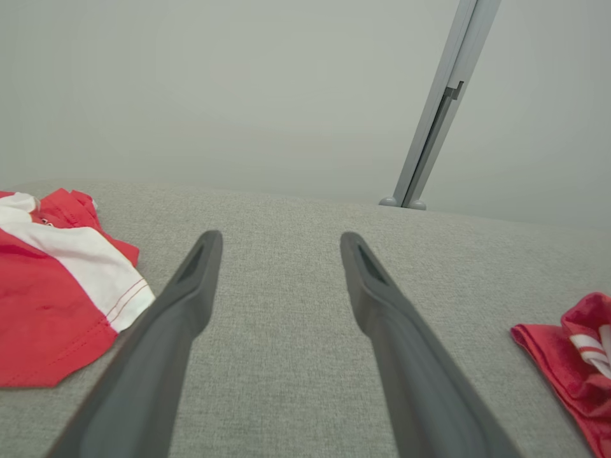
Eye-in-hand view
Q: Which is nearer in depth, the spot at pixel [138, 305] or the spot at pixel [30, 59]?
A: The spot at pixel [138, 305].
Q: Out of the spot at pixel [88, 331] and the spot at pixel [416, 190], which one is the farther away?
A: the spot at pixel [416, 190]
Q: If you stretched a string from the garment at [603, 355] straight to the spot at pixel [589, 41], how long would it be, in centimetres?
A: They're about 64.2cm apart.
Q: Is the spot at pixel [589, 41] out past 26cm from the camera? Reply YES or NO.
A: YES
Q: Estimate the distance that separates the spot at pixel [223, 340] and the spot at pixel [88, 331]. Answer in centimetres.
A: Best guess: 8.2cm.
Q: How far into the scene is the garment at [603, 355], counting from the camera, in centimetres?
A: Maybe 20.1cm.
